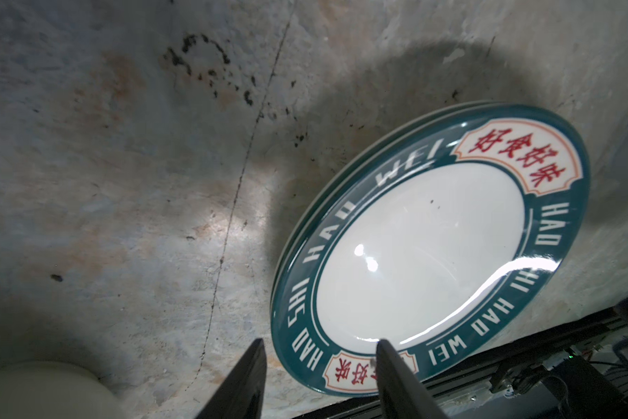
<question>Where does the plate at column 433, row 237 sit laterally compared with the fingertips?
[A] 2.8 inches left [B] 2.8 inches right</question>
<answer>B</answer>
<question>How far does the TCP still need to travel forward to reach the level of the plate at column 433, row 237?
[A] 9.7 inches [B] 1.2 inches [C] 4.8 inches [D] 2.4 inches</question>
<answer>D</answer>
